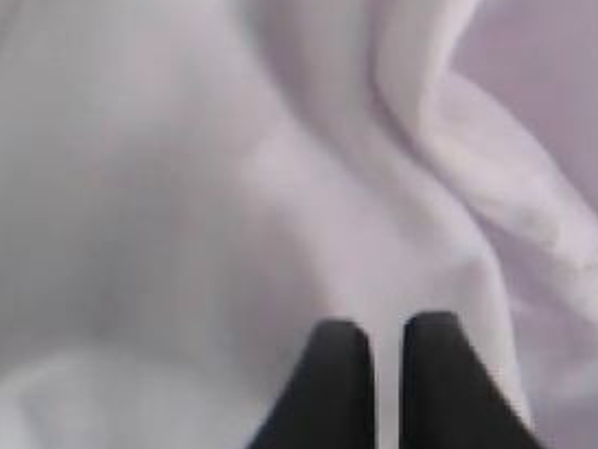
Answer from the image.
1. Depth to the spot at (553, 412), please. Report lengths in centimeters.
About 15.3 cm
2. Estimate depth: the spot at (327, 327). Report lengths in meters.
About 0.115 m
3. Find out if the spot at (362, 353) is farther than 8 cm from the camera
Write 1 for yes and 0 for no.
1
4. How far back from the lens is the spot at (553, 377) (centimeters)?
About 15.2 cm
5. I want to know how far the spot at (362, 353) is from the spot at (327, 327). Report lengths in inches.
About 0.3 in
